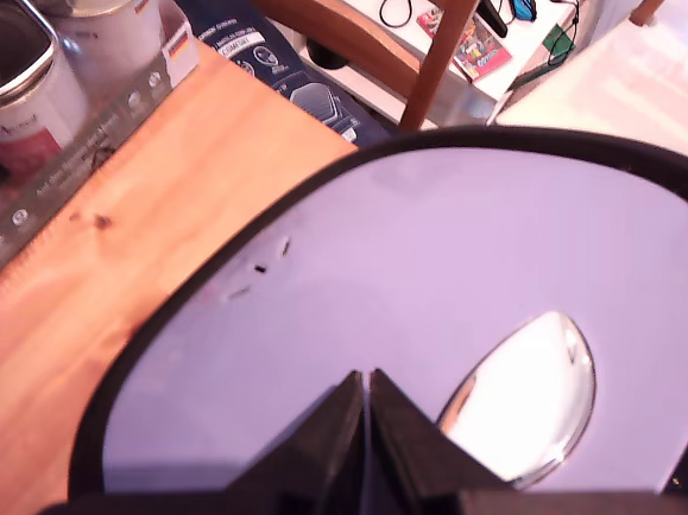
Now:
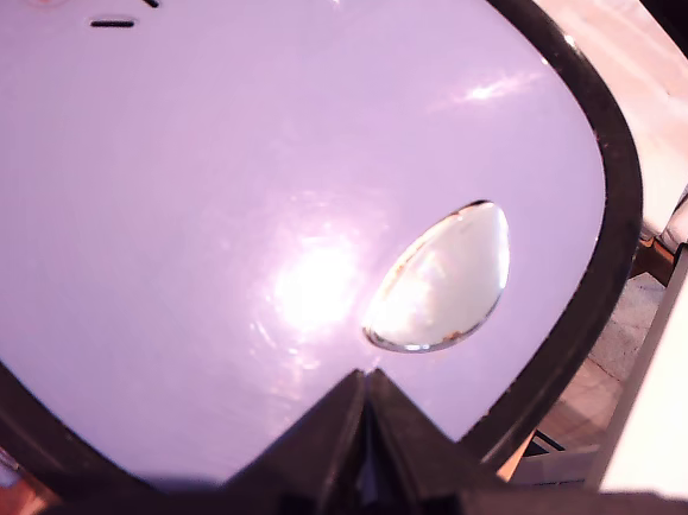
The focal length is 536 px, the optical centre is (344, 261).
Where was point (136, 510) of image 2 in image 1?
on the gripper
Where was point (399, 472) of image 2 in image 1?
on the gripper
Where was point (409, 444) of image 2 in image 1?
on the gripper
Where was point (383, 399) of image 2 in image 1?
on the gripper
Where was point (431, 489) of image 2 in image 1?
on the gripper
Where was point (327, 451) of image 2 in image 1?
on the gripper
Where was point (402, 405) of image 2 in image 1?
on the gripper
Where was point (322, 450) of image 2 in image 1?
on the gripper
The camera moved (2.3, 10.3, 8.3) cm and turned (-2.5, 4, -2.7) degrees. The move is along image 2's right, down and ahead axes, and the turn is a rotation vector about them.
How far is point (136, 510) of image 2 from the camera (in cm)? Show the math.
In image 1: it moves with the camera, so can't triangulate
Depth by eye ≈ 5.6 cm
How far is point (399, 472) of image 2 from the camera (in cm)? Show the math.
In image 1: it moves with the camera, so can't triangulate
Depth by eye ≈ 8.7 cm
